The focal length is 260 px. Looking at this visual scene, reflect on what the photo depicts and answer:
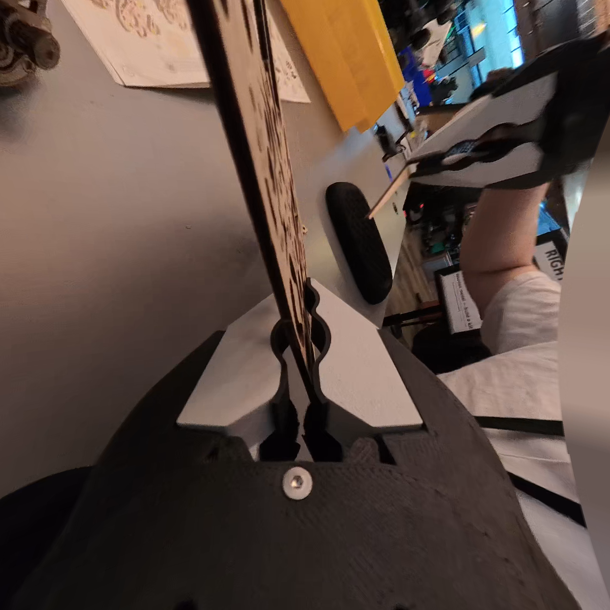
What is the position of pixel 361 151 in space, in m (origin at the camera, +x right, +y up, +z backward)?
(0.119, 0.322, -0.538)

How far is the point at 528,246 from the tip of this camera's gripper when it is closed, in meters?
0.399

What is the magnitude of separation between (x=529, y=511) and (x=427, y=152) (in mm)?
319

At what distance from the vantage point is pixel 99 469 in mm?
56

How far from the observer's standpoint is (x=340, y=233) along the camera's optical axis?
13.48 inches

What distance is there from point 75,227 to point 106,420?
9.0 centimetres

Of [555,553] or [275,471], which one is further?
[555,553]

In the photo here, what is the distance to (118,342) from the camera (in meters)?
0.123

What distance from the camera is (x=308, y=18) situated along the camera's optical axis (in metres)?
0.376

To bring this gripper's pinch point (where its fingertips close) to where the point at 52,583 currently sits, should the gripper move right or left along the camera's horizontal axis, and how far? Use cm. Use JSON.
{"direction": "left", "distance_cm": 4.1}

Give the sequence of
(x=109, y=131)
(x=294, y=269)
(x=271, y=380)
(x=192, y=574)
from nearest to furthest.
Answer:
(x=192, y=574) → (x=271, y=380) → (x=294, y=269) → (x=109, y=131)

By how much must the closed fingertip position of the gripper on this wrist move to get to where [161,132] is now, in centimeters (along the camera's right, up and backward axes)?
(-9.4, 9.9, -1.6)

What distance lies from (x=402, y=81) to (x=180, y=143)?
568mm

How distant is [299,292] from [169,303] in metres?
0.085

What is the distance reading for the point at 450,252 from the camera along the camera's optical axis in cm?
452.6

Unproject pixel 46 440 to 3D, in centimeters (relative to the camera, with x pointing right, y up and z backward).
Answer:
(-9.9, -5.2, -9.8)

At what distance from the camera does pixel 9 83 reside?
108 mm

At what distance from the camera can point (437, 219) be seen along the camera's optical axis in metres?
4.311

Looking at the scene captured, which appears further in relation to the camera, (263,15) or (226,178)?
(226,178)

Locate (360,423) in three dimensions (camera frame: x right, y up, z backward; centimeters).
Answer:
(1.4, -3.0, -6.5)

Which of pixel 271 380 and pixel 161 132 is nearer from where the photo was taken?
pixel 271 380

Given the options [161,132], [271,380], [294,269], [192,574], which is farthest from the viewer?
[161,132]

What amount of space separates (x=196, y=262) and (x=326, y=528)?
0.158 metres

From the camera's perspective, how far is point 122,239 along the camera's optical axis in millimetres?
135

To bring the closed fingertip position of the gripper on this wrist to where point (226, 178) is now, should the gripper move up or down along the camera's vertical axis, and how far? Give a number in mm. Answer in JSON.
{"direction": "up", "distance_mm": 88}

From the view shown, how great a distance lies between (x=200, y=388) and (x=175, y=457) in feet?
0.062

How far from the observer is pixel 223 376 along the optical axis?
3.06 inches
